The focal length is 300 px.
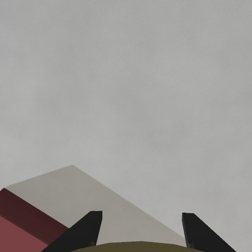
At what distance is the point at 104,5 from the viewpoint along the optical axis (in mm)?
195

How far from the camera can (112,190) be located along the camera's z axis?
9.17 inches

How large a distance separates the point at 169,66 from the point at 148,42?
0.069 feet

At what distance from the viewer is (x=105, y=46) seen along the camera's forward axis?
0.665ft

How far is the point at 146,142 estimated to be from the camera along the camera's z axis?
0.716 feet

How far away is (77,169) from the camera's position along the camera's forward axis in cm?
23.2

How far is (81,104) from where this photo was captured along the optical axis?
0.711ft

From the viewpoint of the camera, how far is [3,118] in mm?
227

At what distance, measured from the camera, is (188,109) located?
0.21 m

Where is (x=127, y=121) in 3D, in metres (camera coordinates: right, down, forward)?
(0.001, -0.003, 0.216)

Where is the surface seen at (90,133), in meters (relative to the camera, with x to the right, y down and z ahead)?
(-0.026, 0.006, 0.222)

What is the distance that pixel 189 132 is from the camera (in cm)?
21.2

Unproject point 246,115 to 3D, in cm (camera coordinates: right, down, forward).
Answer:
(8.4, -0.7, 20.3)
